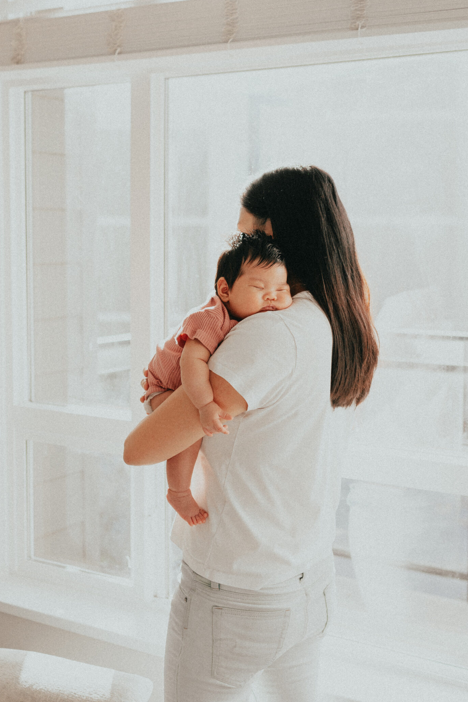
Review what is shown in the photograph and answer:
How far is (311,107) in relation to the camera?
172cm

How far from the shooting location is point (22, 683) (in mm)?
1492

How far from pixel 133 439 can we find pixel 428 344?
0.76m

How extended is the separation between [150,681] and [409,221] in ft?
3.89

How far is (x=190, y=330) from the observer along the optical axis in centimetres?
120

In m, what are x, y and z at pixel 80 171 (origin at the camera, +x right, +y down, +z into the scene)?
(-0.45, -0.52, 2.10)

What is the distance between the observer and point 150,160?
6.31ft

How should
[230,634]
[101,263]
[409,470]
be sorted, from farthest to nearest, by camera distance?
1. [101,263]
2. [409,470]
3. [230,634]

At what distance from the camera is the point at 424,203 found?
63.8 inches

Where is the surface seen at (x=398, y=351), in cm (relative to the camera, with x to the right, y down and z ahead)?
(38, 0, 167)

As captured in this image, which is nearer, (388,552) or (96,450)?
(388,552)

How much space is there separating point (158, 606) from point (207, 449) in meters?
0.99

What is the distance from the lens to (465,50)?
155 centimetres

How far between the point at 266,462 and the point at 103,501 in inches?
42.5

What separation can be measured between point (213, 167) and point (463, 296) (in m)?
0.72

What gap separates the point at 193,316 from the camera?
1214mm

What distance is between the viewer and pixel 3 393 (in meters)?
2.27

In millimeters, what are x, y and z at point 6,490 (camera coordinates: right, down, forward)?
(-710, 433, 2291)

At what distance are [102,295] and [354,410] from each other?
98cm

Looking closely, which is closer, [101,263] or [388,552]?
[388,552]

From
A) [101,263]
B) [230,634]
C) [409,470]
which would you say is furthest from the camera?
[101,263]

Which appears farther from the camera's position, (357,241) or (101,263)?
(101,263)

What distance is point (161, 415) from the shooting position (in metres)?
1.19
